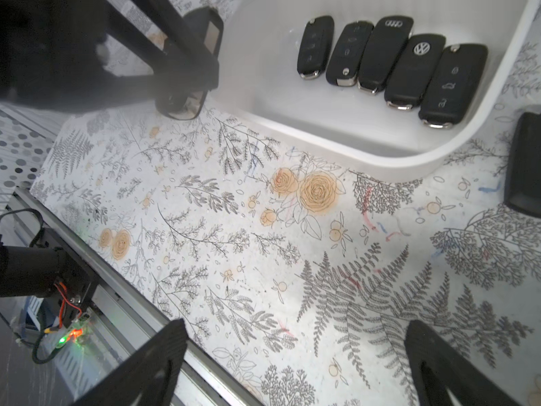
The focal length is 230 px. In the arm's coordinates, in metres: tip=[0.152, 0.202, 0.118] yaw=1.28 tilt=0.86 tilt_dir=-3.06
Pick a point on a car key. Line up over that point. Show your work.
Car key: pixel (452, 86)
Going straight down, the gripper lands at: (346, 309)
Error right in the image ≈ 0.098 m
Error up in the image ≈ 0.156 m
Image right, in the arm's axes = (cos(yaw), sin(yaw)) = (cos(1.28), sin(1.28)) = (0.287, 0.958)
Image up, in the arm's axes = (-sin(yaw), cos(yaw)) = (-0.958, 0.287)
Move = error right × image right + error up × image up = 0.098 × (0.287, 0.958) + 0.156 × (-0.958, 0.287) = (-0.121, 0.139) m
New position = tip + move = (0.152, 0.202) + (-0.121, 0.139) = (0.031, 0.341) m
Length of the move = √((-0.121)² + 0.139²) = 0.184 m
Lined up before moving (within 0.02 m)? 0.184 ≥ 0.02, so no
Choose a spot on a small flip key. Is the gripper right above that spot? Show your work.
Small flip key: pixel (353, 38)
Going straight down, the gripper lands at: (346, 309)
Error right in the image ≈ 0.028 m
Error up in the image ≈ 0.234 m
Image right, in the arm's axes = (cos(yaw), sin(yaw)) = (cos(1.28), sin(1.28)) = (0.287, 0.958)
Image up, in the arm's axes = (-sin(yaw), cos(yaw)) = (-0.958, 0.287)
Move = error right × image right + error up × image up = 0.028 × (0.287, 0.958) + 0.234 × (-0.958, 0.287) = (-0.216, 0.094) m
New position = tip + move = (0.152, 0.202) + (-0.216, 0.094) = (-0.064, 0.296) m
Length of the move = √((-0.216)² + 0.094²) = 0.236 m
Lined up (within 0.02 m)? 0.236 ≥ 0.02, so no
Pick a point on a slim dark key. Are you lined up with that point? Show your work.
Slim dark key: pixel (414, 68)
Going straight down, the gripper lands at: (346, 309)
Error right in the image ≈ 0.075 m
Error up in the image ≈ 0.182 m
Image right, in the arm's axes = (cos(yaw), sin(yaw)) = (cos(1.28), sin(1.28)) = (0.287, 0.958)
Image up, in the arm's axes = (-sin(yaw), cos(yaw)) = (-0.958, 0.287)
Move = error right × image right + error up × image up = 0.075 × (0.287, 0.958) + 0.182 × (-0.958, 0.287) = (-0.153, 0.124) m
New position = tip + move = (0.152, 0.202) + (-0.153, 0.124) = (-0.001, 0.326) m
Length of the move = √((-0.153)² + 0.124²) = 0.197 m
Lined up (within 0.02 m)? 0.197 ≥ 0.02, so no
